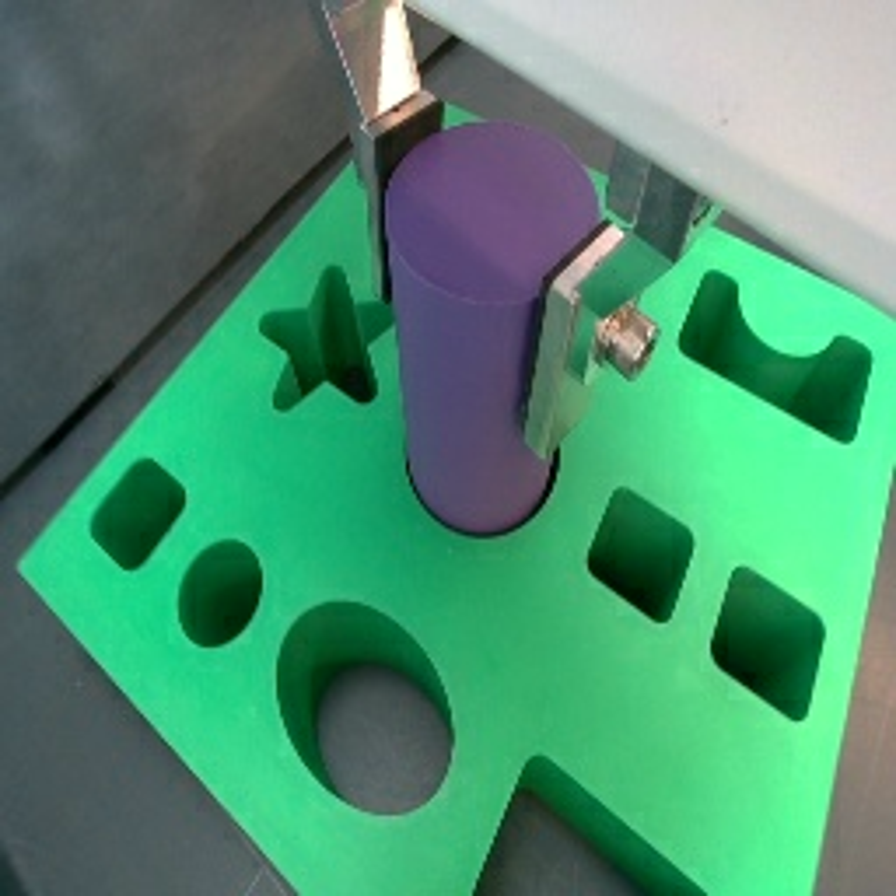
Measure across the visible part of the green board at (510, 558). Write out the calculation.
Physical span ≈ 25.1 cm
Endpoints: (78, 492), (863, 613)
Apparent span = √((863 - 78)² + (613 - 492)²) = 794 px
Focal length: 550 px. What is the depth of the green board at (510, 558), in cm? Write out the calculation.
Depth = focal length × physical span / apparent span = 550 × 25.1 / 794 = 17.4 cm
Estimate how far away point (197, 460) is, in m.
0.190
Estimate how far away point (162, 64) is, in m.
0.273
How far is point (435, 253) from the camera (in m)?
0.123
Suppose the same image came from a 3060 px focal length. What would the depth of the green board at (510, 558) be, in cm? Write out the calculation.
Depth = focal length × physical span / apparent span = 3060 × 25.1 / 794 = 96.7 cm
